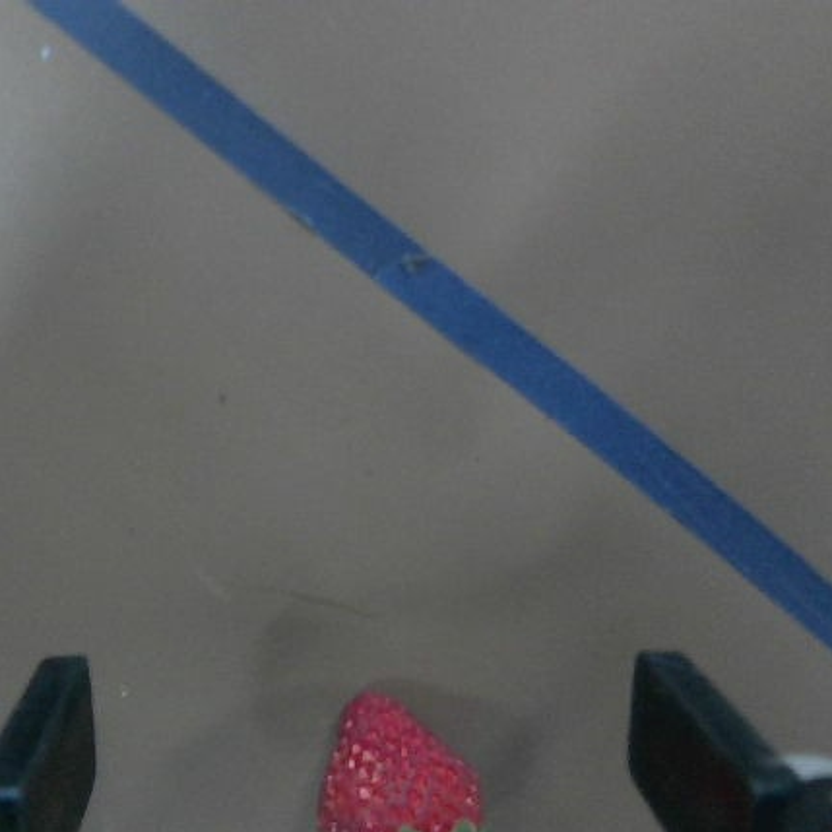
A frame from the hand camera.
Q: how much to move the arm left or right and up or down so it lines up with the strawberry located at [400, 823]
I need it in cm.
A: 0.8 cm right and 3.0 cm down to line up with the strawberry located at [400, 823].
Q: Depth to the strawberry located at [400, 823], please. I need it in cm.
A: 16.9 cm.
